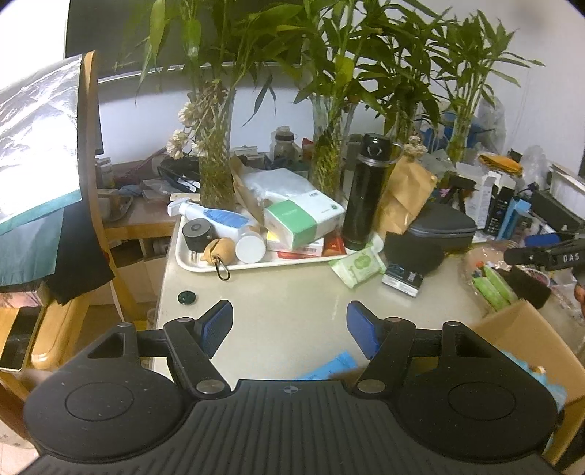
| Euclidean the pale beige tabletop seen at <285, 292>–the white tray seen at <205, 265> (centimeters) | 15.3 |
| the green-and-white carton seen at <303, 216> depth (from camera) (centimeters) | 49.5 |
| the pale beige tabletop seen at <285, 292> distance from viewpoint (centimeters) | 45.4 |
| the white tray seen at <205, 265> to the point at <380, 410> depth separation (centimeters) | 42.6 |
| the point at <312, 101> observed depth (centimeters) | 53.3 |
